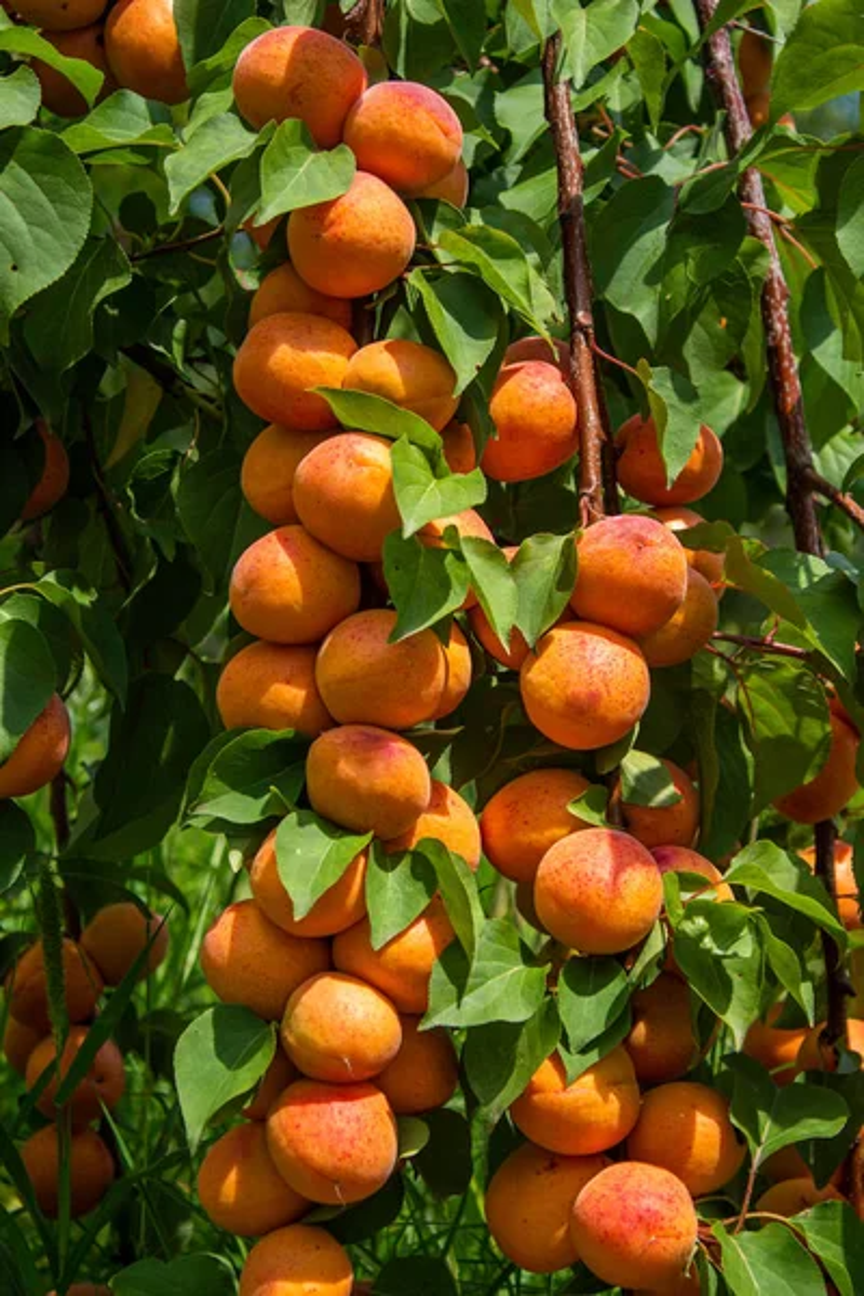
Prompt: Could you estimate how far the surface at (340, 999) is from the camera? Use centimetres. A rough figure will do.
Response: 98 centimetres

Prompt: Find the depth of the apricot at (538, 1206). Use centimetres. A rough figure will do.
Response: 103 centimetres

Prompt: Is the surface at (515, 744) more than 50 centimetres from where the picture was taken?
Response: yes

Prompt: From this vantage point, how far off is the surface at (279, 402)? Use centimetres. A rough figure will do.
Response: 106 centimetres

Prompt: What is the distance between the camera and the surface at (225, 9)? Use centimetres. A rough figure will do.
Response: 118 centimetres

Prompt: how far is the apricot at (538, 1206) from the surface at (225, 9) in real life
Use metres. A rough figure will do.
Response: 0.52 metres

